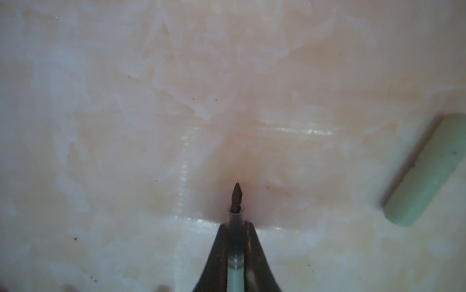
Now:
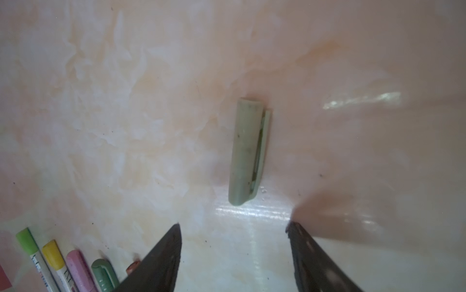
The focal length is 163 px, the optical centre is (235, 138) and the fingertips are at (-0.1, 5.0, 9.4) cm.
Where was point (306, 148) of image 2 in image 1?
out of view
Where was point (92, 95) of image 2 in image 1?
[200, 35]
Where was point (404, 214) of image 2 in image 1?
out of view
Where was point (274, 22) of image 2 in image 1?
out of view
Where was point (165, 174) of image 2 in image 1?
[287, 178]
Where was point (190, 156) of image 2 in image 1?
[340, 161]
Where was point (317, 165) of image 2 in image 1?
out of view
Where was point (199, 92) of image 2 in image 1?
[390, 91]
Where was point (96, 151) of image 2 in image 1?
[158, 122]
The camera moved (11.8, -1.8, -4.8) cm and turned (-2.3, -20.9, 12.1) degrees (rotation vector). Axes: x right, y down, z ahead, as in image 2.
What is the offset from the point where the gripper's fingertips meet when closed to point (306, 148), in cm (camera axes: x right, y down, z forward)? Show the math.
Same point in image 1: out of view, so can't triangulate
Depth by eye ≈ 8.4 cm
Right of the camera = (x - centre x) · depth / focal length = (306 - 235) · 8.4 / 163 = 3.7 cm
Down from the camera = (y - centre y) · depth / focal length = (148 - 138) · 8.4 / 163 = 0.5 cm
Offset = (right, down, depth) - fingertips = (3.7, 0.5, 8.4) - (-0.1, 5.0, 9.4) = (3.8, -4.5, -1.0) cm
Between the fingers? no
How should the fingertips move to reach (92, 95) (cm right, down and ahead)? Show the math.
Same point in image 1: (200, 35)
Lens distortion: small
Corrected for the turn = (200, 35) rotated by (2.3, 20.9, -12.1) degrees = (238, 33)
Parallax in x = 238 - 92 = 146 px
Pixels from centre = 238 - 235 = 3 px
Depth = (focal length · move right - pixels from centre · move ahead) / parallax = (163 · 11.8 - 3 · (-4.8)) / 146 = (1923.4 - (-14.4)) / 146 = 1937.8 / 146 = 13.3 cm
Right of the camera ≈ -11.8 cm
Down from the camera ≈ -3.3 cm
Offset = (right, down, depth) - fingertips = (-11.8, -3.3, 13.3) - (-0.1, 5.0, 9.4) = (-11.7, -8.3, 3.9) cm
Between the fingers? no
